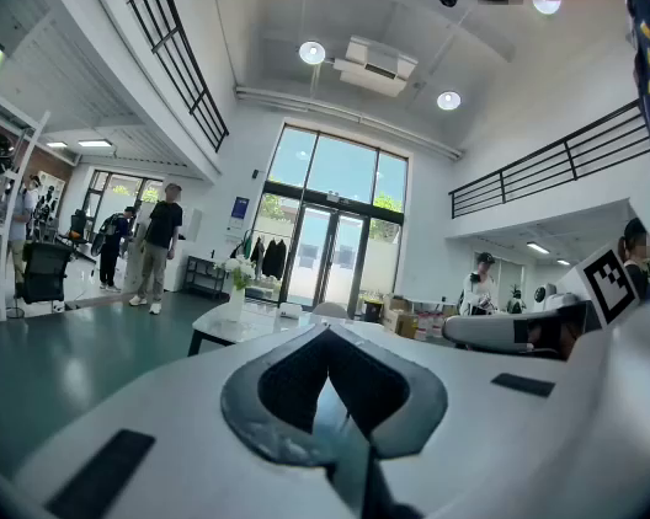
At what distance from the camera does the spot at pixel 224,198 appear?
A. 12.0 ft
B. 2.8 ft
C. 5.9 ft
A
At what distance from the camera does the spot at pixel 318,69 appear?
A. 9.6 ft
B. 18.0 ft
A
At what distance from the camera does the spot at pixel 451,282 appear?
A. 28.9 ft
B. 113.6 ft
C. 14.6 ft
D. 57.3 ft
C
